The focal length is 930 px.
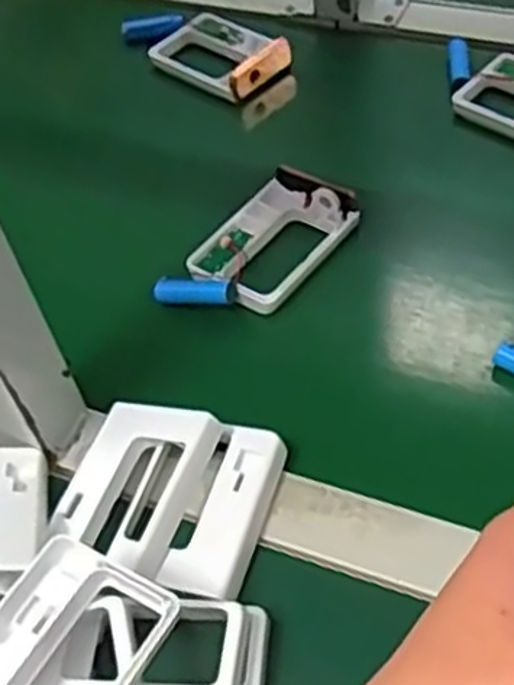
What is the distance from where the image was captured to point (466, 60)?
686 millimetres

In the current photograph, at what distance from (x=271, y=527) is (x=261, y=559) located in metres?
0.017

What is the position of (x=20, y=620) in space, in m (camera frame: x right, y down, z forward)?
(-0.096, 0.114, 0.386)

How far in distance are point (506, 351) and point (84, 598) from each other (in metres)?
0.252

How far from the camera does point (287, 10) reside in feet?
2.542

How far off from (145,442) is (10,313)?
0.092 m

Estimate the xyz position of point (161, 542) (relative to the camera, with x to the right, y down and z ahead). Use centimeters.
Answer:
(-4.4, 9.3, 43.1)

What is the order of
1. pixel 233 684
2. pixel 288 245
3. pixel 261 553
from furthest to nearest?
pixel 288 245, pixel 261 553, pixel 233 684

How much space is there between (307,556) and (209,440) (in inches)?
2.92

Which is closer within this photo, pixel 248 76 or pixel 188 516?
pixel 188 516

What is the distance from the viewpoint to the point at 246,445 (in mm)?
470

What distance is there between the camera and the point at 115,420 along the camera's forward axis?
19.01 inches

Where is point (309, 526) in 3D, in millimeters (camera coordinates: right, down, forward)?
(26, 90, 453)

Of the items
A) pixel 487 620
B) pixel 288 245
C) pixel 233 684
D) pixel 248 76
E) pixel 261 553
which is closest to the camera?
pixel 487 620

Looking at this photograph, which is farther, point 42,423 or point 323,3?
point 323,3

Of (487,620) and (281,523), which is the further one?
(281,523)

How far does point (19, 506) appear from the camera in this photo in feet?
1.469

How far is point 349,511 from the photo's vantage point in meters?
0.454

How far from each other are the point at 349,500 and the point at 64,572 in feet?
0.459

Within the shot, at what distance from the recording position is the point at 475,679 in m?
0.200

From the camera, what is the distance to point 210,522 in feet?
1.470

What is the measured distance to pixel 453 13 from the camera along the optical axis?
72.3 cm

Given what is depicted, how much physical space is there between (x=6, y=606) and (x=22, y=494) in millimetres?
78
